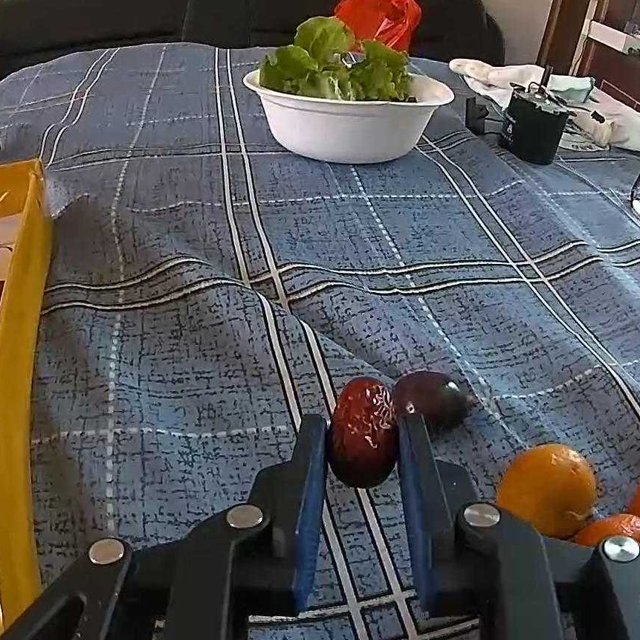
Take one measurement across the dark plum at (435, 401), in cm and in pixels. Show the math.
Real size ~ 2.9 cm
Opposite edges: (397, 381), (465, 418)
Apparent size = sqrt((465 - 397)**2 + (418 - 381)**2) = 77 px
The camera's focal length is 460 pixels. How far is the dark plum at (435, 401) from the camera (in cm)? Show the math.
Distance from the camera = focal length * real size / apparent size = 460 * 2.9 / 77 = 17.3 cm
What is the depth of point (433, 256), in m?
0.25
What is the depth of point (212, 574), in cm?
6.3
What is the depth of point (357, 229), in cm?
25.7
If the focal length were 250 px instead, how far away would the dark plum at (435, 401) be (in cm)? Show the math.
Distance from the camera = focal length * real size / apparent size = 250 * 2.9 / 77 = 9.4 cm
